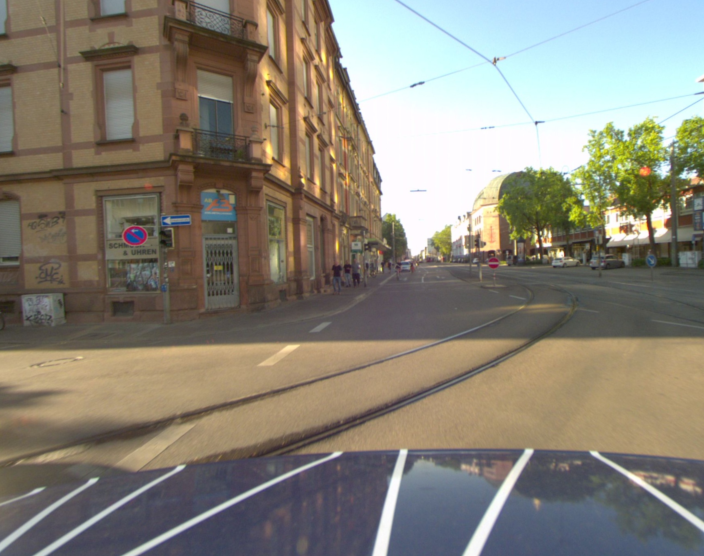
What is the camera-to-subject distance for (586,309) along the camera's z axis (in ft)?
35.1

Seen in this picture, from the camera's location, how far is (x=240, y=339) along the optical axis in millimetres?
9869

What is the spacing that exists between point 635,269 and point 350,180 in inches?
1159

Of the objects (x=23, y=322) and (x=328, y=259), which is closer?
(x=23, y=322)

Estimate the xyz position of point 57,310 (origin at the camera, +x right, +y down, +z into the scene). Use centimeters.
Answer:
(-910, 98, 1323)

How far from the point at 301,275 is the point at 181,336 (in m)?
6.34

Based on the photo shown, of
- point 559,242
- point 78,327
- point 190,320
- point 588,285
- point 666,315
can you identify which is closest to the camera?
point 666,315

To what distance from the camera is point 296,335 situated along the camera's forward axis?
957 cm

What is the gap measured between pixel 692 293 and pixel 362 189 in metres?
29.9

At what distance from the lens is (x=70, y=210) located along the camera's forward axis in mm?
13122

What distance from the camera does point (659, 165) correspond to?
33.4 metres

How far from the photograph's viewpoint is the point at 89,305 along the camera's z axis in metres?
13.0

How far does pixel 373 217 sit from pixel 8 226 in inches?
1360

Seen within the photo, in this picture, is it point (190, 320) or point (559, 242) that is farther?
point (559, 242)

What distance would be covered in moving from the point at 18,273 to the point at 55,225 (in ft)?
7.36

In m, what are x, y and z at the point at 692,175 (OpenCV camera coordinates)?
(28.33, -8.49, 26.72)

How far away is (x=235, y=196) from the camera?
42.2 ft

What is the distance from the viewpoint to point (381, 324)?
10141 millimetres

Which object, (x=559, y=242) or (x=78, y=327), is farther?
(x=559, y=242)

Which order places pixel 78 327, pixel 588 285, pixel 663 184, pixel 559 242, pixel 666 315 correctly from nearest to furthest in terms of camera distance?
pixel 666 315 < pixel 78 327 < pixel 588 285 < pixel 663 184 < pixel 559 242

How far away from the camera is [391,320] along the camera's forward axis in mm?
10669

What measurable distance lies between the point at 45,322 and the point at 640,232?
5404 cm

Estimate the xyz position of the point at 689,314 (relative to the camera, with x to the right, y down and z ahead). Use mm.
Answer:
(9147, 1016, 8842)
